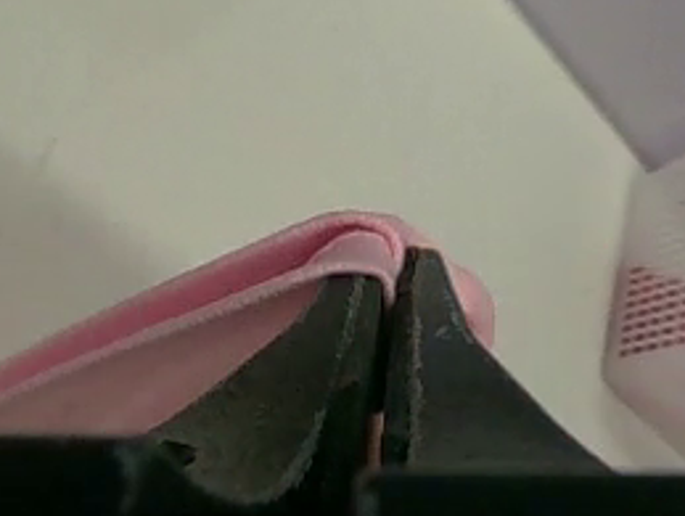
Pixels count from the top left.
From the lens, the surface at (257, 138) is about 0.55 meters away.
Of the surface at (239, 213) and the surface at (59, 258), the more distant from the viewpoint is the surface at (239, 213).
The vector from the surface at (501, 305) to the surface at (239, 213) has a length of 0.24 meters.
